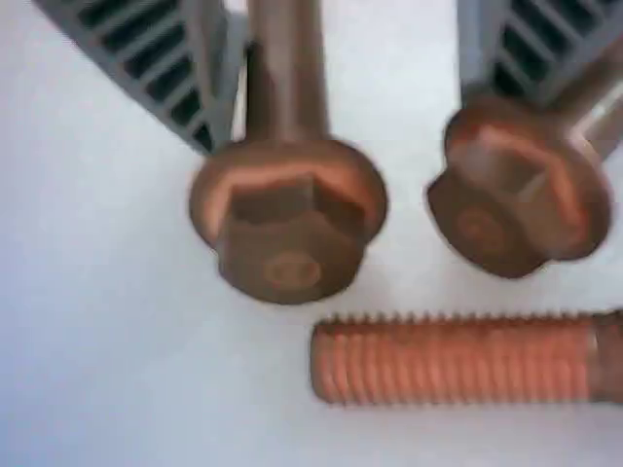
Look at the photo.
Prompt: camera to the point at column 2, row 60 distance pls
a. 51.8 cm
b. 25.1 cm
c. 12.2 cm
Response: c

